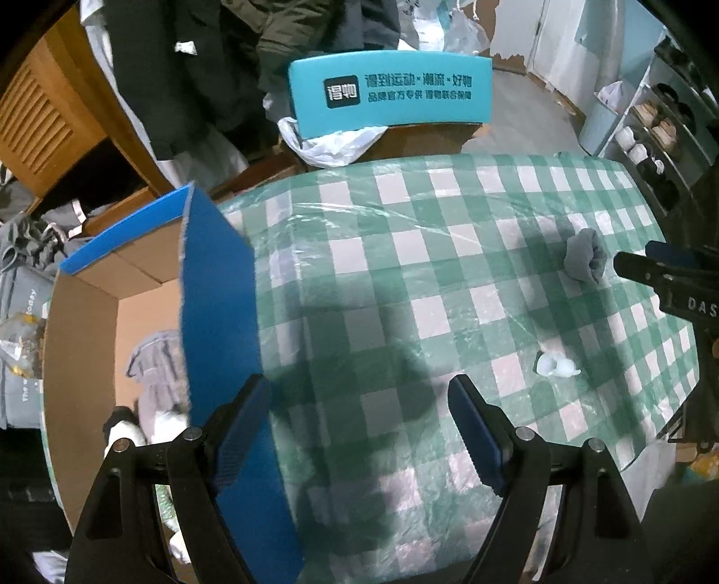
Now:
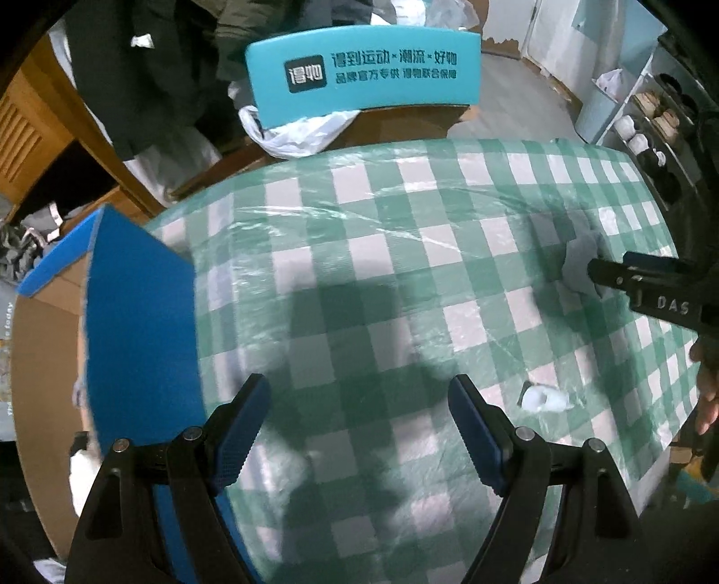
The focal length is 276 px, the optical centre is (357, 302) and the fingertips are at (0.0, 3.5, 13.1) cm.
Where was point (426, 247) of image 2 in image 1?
[454, 241]
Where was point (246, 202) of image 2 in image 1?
[304, 199]
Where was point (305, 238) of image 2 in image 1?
[357, 230]
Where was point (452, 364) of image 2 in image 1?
[479, 334]
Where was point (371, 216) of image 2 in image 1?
[409, 215]
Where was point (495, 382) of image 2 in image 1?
[513, 350]
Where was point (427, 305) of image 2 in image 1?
[456, 286]
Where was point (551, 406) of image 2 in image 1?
[560, 372]
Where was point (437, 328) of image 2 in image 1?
[466, 305]
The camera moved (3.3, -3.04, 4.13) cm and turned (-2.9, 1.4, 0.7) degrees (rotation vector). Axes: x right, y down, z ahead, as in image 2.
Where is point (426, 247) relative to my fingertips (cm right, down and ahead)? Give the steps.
Match in image 1: (454, 241)
Lens distortion: too large to triangulate
Depth by eye: about 21.5 cm
Right of the camera: about 5.5 cm
Down from the camera: about -4.5 cm
Offset = (right, down, depth) - fingertips = (5.5, -4.5, 21.5) - (0.0, 3.5, 13.1) = (5.5, -8.0, 8.4) cm
Between the fingers? no
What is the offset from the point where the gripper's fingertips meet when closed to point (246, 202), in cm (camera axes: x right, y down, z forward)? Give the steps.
Match in image 1: (304, 199)
Lens distortion: too large to triangulate
Depth by eye: about 21.2 cm
Right of the camera: about -9.5 cm
Down from the camera: about -8.6 cm
Offset = (right, down, depth) - fingertips = (-9.5, -8.6, 21.2) - (0.0, 3.5, 13.1) = (-9.5, -12.1, 8.1) cm
Between the fingers? no
